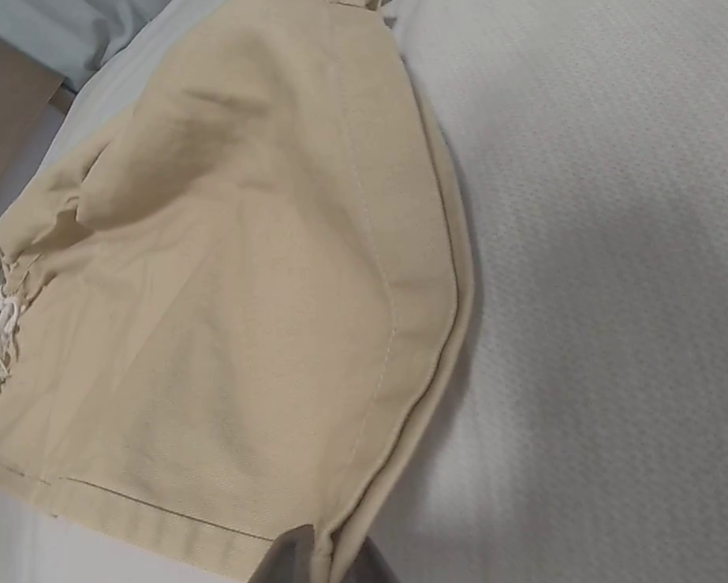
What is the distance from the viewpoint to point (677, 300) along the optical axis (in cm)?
7.4

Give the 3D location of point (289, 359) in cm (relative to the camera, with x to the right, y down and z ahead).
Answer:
(-2.3, 2.1, 12.4)

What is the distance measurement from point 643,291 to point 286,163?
0.393 feet

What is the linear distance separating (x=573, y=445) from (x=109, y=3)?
146.5cm

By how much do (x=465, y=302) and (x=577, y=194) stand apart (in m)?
0.04

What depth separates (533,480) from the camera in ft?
0.25

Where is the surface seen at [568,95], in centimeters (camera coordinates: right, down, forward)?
(6.0, -5.7, 10.8)

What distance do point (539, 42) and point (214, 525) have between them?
189 mm

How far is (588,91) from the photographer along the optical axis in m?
0.10

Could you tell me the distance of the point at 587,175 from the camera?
9.6 centimetres

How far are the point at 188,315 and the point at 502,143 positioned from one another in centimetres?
13.1

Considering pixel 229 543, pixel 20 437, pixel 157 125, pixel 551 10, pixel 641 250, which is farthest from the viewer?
pixel 20 437

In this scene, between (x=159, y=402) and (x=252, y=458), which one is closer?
(x=252, y=458)

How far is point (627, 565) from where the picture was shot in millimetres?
60

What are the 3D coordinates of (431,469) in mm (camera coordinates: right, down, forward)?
(16, 40, 87)

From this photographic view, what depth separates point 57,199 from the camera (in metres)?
0.23

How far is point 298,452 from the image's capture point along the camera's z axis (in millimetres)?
109

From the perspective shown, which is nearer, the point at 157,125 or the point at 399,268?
the point at 399,268

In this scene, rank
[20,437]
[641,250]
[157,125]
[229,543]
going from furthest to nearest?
[20,437], [157,125], [229,543], [641,250]

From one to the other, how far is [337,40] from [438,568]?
0.15 metres

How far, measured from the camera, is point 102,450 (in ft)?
0.49

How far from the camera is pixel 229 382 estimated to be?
0.433ft

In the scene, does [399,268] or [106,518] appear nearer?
[399,268]
